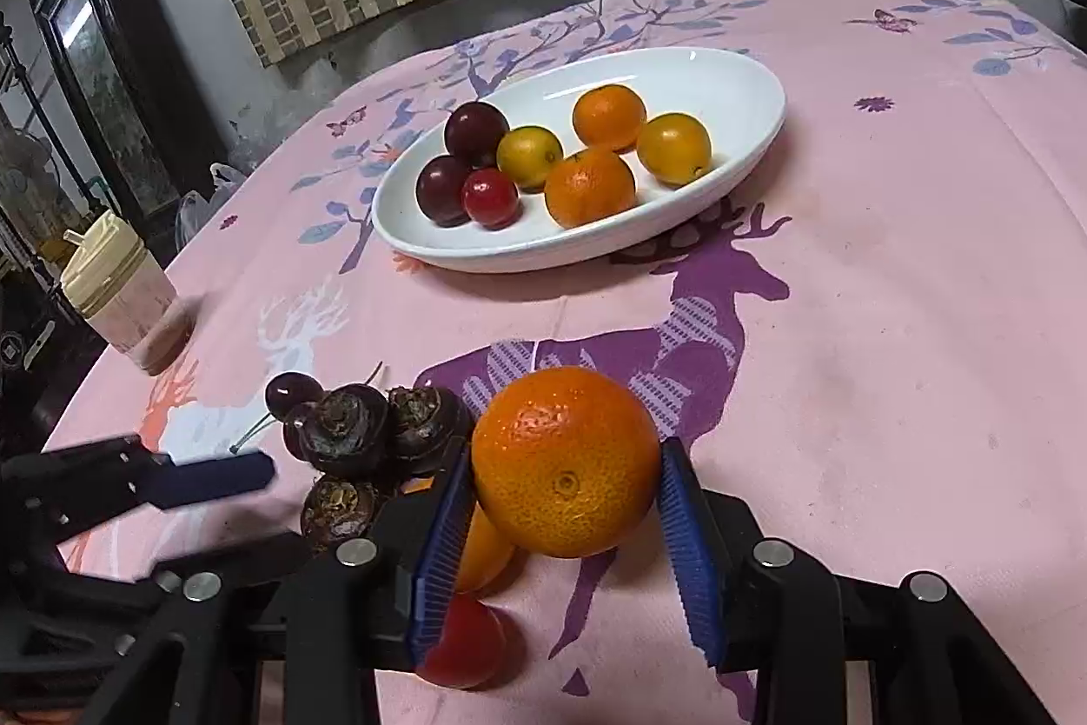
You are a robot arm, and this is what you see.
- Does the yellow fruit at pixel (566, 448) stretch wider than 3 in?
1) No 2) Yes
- 1
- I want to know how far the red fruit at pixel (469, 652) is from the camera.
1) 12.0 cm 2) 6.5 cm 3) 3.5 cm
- 1
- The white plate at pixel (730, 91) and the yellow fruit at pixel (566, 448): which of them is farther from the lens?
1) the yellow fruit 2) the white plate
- 2
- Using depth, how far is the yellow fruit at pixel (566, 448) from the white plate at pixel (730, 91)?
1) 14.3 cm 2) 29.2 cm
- 2
